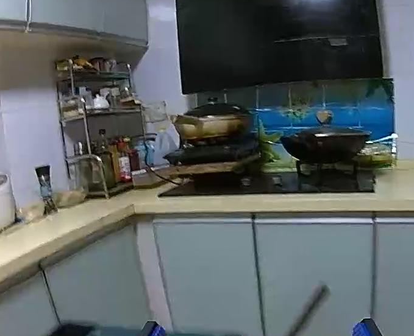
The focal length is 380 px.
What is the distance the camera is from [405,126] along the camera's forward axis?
1.387 meters

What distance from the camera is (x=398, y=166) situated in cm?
141.5

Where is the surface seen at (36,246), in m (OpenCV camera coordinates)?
(-0.452, 0.185, 0.898)

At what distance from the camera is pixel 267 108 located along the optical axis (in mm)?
1617

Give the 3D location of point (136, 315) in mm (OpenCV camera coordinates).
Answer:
(-265, 521, 1268)

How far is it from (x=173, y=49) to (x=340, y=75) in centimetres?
80.8

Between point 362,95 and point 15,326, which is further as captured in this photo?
point 362,95

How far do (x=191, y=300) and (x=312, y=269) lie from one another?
458 mm

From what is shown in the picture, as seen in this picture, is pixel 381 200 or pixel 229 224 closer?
pixel 381 200

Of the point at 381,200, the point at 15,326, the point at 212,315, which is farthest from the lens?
the point at 212,315

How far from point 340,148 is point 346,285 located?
17.68 inches

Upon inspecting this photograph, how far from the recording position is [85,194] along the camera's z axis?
1446mm

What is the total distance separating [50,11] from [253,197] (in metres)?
1.004

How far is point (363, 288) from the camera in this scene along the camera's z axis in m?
1.008

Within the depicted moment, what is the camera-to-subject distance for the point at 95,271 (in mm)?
1099

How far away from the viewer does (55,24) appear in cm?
124.6

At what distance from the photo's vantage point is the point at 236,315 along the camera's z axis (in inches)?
47.43
